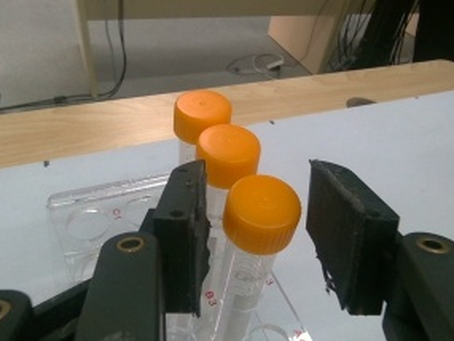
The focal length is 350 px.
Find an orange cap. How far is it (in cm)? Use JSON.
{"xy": [262, 214], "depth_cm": 9.0}
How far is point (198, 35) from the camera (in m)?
2.05
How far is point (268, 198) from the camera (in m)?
0.09
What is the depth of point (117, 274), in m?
0.06
